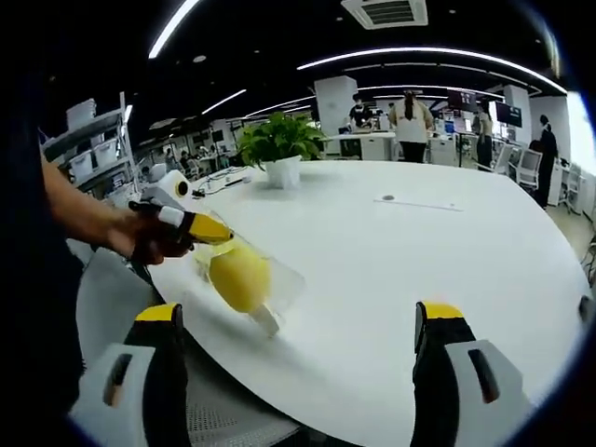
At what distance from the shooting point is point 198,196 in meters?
1.032

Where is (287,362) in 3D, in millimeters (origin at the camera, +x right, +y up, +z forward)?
(-15, -172, 191)

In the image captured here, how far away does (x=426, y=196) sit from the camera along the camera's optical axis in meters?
0.577

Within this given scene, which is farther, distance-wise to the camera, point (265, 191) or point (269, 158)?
point (265, 191)

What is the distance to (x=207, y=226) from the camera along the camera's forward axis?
0.678ft

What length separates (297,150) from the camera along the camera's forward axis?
2.510 feet

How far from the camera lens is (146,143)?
429.1 centimetres

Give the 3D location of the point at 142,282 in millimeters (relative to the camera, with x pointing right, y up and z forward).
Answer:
(-364, -145, 332)

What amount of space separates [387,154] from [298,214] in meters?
2.920

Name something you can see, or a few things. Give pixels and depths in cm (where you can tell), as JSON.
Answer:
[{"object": "yellow silicone block", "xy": [240, 276], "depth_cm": 18.1}, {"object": "white counter", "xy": [418, 260], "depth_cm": 31.4}, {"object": "potted plant", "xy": [280, 149]}]

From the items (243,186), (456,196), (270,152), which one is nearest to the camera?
(456,196)

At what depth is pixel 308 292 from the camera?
0.985 feet

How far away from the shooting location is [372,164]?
3.669 feet

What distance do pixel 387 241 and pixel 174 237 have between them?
0.388 meters

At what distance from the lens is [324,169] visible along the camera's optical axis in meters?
1.166

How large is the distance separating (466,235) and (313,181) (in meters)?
0.709

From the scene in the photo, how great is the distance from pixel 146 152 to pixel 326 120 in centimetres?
544.1

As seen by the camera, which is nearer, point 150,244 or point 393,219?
point 150,244
